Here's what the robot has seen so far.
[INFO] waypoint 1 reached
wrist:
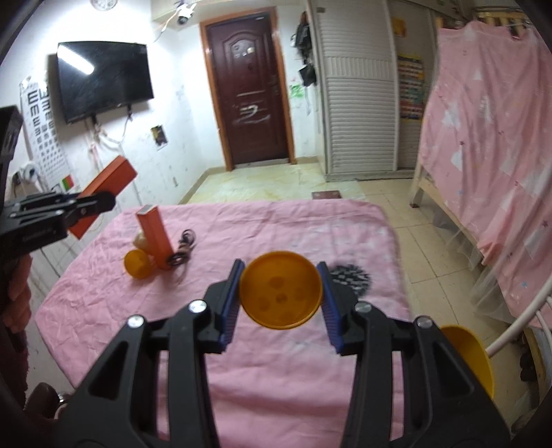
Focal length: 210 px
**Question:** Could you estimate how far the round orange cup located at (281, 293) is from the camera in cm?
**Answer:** I'd estimate 10.5 cm.

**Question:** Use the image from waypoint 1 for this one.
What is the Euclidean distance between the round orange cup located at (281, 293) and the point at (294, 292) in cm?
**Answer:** I'd say 0.7 cm.

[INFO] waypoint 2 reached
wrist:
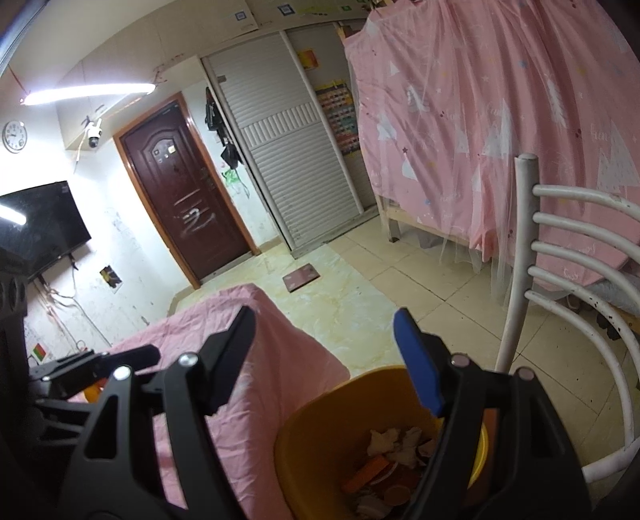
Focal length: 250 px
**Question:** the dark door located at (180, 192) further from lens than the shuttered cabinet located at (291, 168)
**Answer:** yes

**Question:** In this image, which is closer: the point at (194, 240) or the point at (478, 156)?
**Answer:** The point at (478, 156), I think.

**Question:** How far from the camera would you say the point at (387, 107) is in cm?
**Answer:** The point at (387, 107) sits about 119.4 cm away.

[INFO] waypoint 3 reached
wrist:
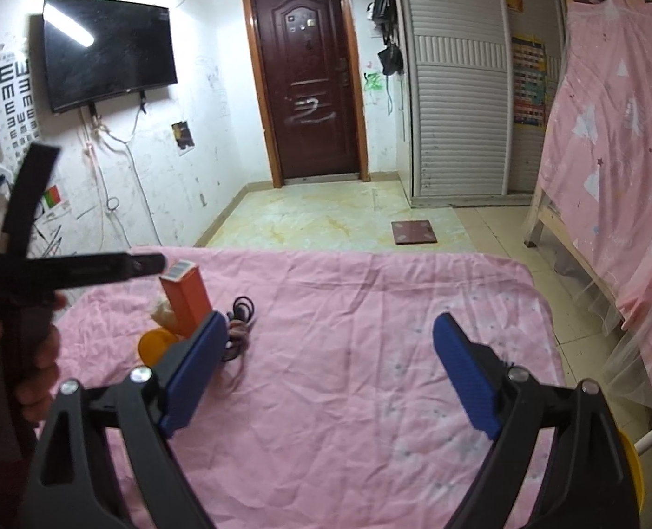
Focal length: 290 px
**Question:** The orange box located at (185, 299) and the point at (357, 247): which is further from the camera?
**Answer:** I think the point at (357, 247).

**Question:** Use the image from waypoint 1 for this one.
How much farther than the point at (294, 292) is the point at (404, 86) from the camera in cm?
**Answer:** by 141.9 cm

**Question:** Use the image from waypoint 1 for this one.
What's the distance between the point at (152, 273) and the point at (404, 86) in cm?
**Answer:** It comes to 233.9 cm.

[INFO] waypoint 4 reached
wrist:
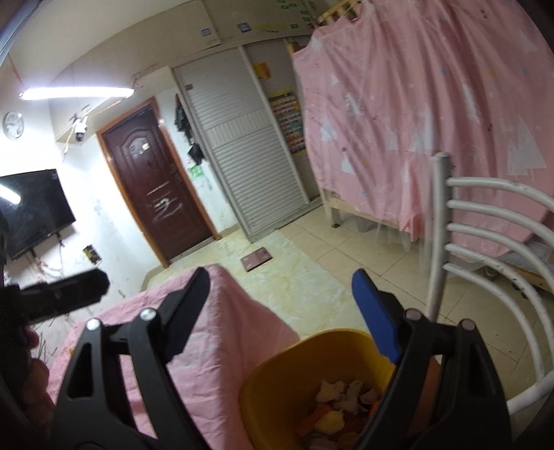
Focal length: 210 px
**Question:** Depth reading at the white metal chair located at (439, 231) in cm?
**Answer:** Looks like 26.4 cm.

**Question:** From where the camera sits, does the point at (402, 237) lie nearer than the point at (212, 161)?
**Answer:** yes

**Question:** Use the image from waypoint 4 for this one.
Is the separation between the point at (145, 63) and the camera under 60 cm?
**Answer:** no

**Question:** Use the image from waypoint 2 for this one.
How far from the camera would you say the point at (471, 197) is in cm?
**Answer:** It's about 94.8 cm away.

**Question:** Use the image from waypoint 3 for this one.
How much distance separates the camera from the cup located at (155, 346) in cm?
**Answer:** 21.1 cm, roughly.

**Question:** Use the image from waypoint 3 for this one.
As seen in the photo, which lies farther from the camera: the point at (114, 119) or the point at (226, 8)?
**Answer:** the point at (226, 8)

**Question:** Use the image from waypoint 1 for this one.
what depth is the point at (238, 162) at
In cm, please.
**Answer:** Roughly 274.2 cm from the viewpoint.

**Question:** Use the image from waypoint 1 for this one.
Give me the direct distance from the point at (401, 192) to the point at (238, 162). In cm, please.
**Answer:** My estimate is 202.9 cm.

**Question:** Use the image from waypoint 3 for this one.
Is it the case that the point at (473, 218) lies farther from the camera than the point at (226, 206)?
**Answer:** no

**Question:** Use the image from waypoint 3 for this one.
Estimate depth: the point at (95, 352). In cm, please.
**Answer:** About 23.5 cm from the camera.

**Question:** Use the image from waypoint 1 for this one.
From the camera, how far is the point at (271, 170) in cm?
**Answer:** Close to 255.3 cm.

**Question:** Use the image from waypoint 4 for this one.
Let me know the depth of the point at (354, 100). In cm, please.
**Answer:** About 108.5 cm.

